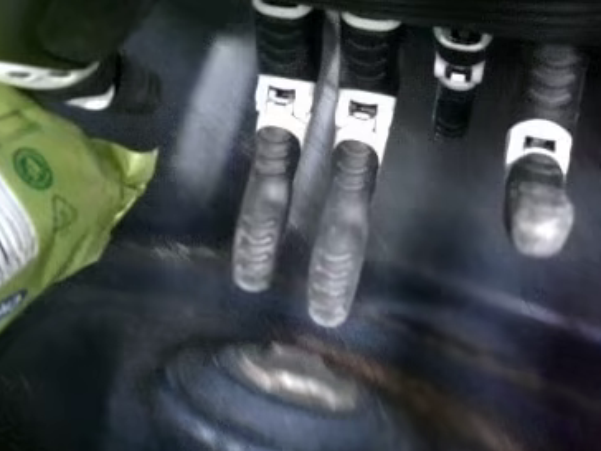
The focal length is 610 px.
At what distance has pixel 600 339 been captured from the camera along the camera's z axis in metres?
0.348

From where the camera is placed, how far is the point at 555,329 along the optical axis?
362 millimetres

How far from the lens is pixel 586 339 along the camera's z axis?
0.351 m

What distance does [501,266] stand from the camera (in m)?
0.383

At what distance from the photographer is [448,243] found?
39.6 cm

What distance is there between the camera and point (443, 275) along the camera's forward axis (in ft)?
1.304

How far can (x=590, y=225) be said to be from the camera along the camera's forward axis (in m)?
0.354

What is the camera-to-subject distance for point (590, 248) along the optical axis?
35.6 cm
